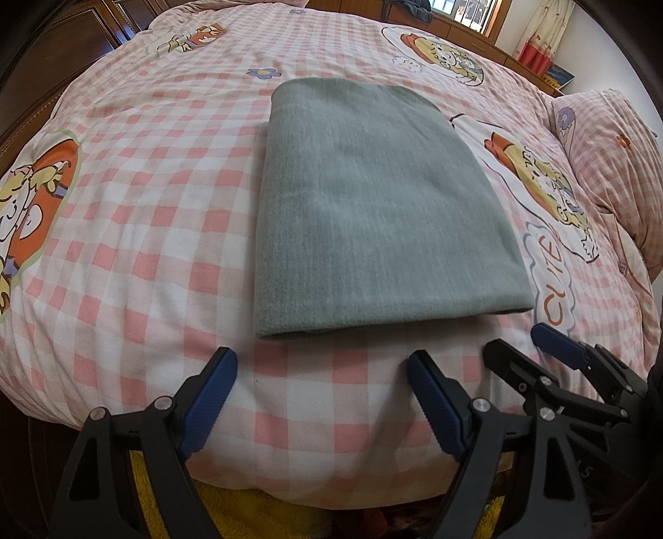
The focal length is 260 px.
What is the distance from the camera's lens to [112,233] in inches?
4.73

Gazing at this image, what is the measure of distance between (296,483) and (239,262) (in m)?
0.115

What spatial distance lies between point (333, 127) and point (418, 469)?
20.4 cm

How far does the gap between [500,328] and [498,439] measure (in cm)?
10.8

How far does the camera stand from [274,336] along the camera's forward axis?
0.329 feet

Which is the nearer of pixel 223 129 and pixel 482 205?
pixel 482 205

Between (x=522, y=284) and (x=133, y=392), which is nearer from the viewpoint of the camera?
(x=133, y=392)

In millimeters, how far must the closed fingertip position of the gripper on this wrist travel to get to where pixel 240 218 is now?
85

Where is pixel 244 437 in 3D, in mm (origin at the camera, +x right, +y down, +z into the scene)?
(-34, 69, 95)

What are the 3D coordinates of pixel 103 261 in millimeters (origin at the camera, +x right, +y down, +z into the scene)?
(-132, -13, 111)

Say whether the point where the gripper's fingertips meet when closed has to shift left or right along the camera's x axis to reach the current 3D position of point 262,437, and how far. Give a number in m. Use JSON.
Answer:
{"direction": "left", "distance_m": 0.026}

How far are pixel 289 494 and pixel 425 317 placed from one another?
11.1cm

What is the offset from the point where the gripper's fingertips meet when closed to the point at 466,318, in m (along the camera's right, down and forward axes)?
(0.086, -0.014, 0.002)

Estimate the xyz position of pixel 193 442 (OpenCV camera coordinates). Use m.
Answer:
(-0.040, 0.050, 0.061)

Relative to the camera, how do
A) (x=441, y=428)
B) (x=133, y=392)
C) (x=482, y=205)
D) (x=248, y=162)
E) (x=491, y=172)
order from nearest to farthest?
1. (x=441, y=428)
2. (x=133, y=392)
3. (x=482, y=205)
4. (x=248, y=162)
5. (x=491, y=172)

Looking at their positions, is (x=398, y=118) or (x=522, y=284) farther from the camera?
(x=398, y=118)

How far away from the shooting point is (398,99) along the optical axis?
0.576 ft

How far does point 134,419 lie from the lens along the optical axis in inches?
2.30

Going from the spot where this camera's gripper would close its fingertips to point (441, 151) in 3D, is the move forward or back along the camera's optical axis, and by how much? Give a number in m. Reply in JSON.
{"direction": "forward", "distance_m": 0.020}

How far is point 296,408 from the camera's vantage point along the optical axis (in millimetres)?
103

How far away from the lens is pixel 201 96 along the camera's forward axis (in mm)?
217

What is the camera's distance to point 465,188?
0.454 feet

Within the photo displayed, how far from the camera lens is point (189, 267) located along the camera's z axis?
119 millimetres

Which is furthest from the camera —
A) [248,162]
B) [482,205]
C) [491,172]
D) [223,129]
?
[491,172]

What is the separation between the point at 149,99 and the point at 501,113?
2.368 ft

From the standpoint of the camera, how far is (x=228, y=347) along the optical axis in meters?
0.103

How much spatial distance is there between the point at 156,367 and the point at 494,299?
0.548 feet
